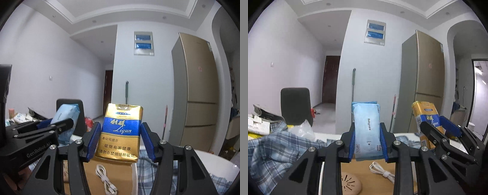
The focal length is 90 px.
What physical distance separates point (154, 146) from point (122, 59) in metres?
1.465

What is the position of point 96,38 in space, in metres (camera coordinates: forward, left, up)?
(1.934, 0.605, 1.583)

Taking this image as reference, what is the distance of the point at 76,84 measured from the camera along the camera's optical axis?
2.331 meters

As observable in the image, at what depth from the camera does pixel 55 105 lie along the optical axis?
162.2 centimetres

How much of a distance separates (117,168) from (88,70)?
3.068 m

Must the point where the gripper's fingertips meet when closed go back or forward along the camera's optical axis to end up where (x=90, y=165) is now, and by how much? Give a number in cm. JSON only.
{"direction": "forward", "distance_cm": 9.9}

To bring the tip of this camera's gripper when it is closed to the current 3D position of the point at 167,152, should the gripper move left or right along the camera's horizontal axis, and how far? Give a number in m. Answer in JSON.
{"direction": "right", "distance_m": 0.040}

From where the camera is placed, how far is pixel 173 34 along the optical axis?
3.701 ft

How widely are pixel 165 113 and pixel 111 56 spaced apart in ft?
9.317

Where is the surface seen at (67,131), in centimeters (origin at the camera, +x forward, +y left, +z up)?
(13.7, 9.2, -5.6)

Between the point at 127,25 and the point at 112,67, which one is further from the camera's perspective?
the point at 112,67

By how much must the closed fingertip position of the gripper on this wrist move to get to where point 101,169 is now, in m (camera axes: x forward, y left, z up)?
(0.087, 0.056, -0.171)

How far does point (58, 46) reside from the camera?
142.4 cm

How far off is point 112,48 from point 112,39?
51.1 cm

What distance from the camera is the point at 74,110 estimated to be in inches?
6.33

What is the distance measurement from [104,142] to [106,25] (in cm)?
207.2

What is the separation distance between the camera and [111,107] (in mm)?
143

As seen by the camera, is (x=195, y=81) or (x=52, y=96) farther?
(x=52, y=96)

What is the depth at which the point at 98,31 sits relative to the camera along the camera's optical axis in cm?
159.4

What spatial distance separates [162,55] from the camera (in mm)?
1206

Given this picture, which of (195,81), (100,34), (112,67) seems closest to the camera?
(195,81)

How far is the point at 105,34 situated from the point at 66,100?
1.787 metres

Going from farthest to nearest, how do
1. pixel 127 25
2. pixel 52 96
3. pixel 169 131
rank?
1. pixel 52 96
2. pixel 127 25
3. pixel 169 131

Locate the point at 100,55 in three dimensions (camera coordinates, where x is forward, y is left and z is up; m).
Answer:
(3.094, 0.708, 1.675)

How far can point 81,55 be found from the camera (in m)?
2.339

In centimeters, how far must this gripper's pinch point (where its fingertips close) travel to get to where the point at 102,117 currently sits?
389.6

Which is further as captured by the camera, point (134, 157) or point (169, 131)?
point (169, 131)
